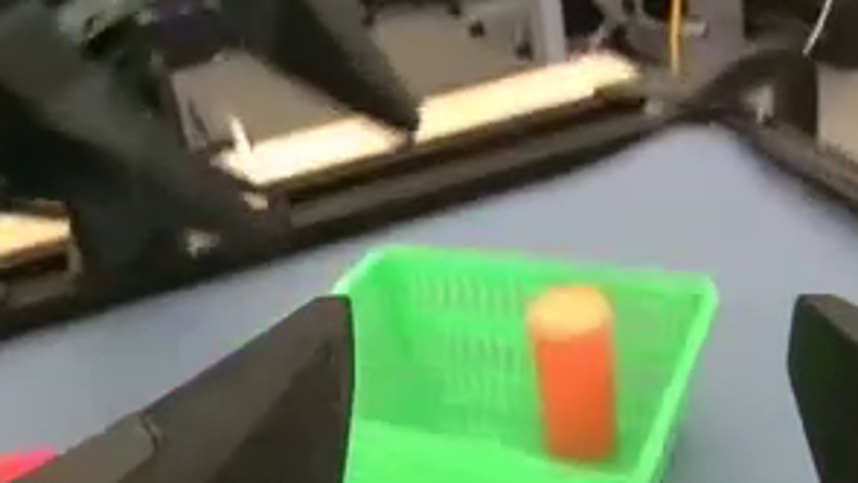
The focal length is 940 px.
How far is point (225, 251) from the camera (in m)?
0.519
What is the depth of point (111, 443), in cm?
6.8
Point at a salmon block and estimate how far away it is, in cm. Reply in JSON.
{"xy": [571, 368], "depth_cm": 34.1}
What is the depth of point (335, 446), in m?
0.094
